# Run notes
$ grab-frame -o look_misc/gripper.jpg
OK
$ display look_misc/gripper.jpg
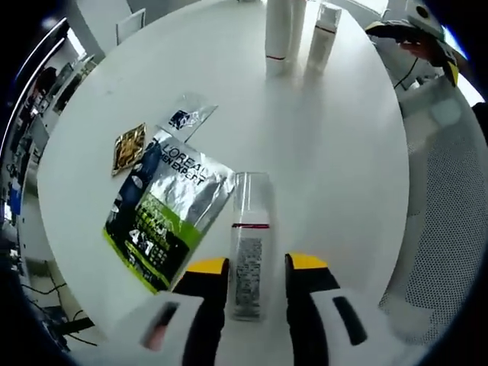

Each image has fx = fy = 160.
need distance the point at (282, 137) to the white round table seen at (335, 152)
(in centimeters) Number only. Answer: 6.2
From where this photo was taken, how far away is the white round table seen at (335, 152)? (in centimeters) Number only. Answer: 15.4
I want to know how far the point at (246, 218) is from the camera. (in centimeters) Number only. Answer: 11.4
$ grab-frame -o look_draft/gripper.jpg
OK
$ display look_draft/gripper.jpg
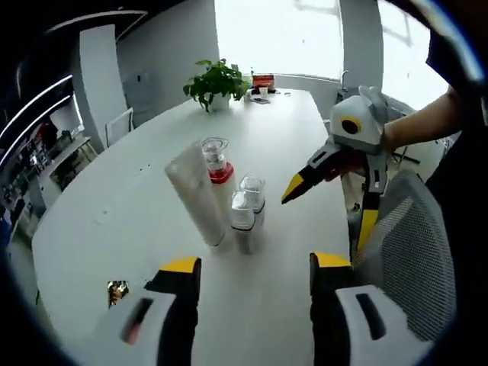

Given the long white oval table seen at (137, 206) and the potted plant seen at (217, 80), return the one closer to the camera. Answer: long white oval table
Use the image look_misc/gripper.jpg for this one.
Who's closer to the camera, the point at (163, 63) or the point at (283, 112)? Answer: point at (283, 112)
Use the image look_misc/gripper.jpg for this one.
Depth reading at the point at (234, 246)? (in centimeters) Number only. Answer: 11.0
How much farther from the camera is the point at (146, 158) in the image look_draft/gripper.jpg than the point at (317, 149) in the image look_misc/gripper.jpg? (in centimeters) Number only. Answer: 37.8
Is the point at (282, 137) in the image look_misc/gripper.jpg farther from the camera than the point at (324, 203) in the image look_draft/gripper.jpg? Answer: Nope
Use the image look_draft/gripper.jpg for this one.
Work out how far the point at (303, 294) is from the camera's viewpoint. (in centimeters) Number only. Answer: 18.9
